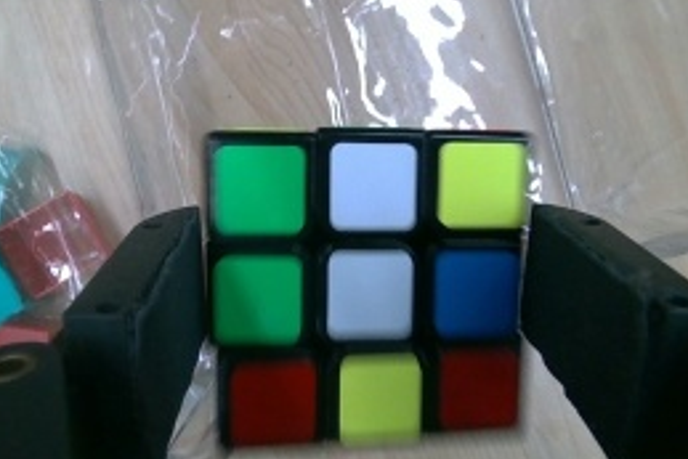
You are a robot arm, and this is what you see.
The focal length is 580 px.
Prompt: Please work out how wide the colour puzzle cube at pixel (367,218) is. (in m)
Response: 0.054 meters

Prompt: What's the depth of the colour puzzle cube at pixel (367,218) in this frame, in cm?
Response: 10.0 centimeters

